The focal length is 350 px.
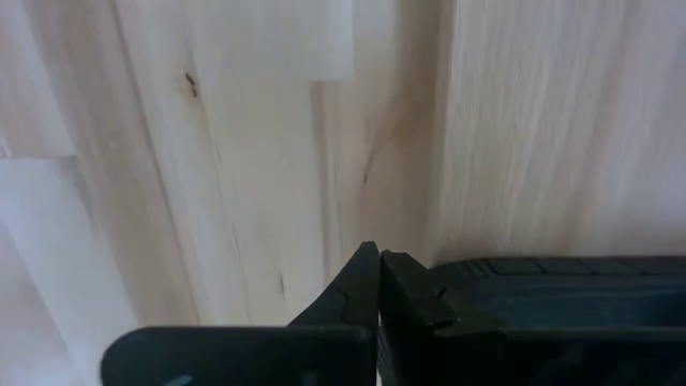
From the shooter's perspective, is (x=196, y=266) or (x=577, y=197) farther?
(x=196, y=266)

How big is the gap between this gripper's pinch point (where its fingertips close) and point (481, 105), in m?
0.07

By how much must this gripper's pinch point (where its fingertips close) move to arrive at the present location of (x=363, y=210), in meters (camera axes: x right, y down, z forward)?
(0.001, -0.010, 0.084)

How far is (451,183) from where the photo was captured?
0.14m

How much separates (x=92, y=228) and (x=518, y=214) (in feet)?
0.68

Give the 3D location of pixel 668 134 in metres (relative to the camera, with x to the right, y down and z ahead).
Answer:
(0.135, -0.025, 0.143)

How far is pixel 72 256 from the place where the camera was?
18.2 cm

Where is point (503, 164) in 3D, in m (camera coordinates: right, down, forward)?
(0.065, -0.013, 0.140)

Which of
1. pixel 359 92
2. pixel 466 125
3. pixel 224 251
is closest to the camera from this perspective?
pixel 466 125

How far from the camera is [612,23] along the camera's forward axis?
0.12 m

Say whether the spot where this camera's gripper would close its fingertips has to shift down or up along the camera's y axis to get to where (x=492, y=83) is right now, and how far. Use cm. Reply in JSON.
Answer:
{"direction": "up", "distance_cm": 6.0}

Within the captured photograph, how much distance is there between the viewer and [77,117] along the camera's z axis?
0.15 meters

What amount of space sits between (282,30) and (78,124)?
102 mm

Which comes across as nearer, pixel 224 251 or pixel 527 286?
pixel 527 286

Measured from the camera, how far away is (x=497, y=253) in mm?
158

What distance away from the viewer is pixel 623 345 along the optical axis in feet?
0.12

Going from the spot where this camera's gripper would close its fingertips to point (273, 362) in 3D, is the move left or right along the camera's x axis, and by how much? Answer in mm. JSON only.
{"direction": "left", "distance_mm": 18}

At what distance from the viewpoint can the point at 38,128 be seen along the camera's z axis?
155 mm

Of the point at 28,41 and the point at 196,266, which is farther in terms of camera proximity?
the point at 196,266

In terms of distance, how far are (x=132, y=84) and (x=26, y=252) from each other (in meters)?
0.11

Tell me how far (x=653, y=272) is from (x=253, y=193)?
0.20 metres

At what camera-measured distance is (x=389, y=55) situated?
0.16 m

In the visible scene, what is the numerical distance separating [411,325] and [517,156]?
3.92 inches

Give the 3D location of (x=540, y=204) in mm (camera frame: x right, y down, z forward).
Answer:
(86, 4, 150)

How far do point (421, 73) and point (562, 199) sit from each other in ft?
0.28

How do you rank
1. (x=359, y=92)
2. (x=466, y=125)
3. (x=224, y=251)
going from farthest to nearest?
(x=224, y=251) > (x=359, y=92) > (x=466, y=125)

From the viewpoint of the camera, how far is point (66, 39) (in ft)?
0.47
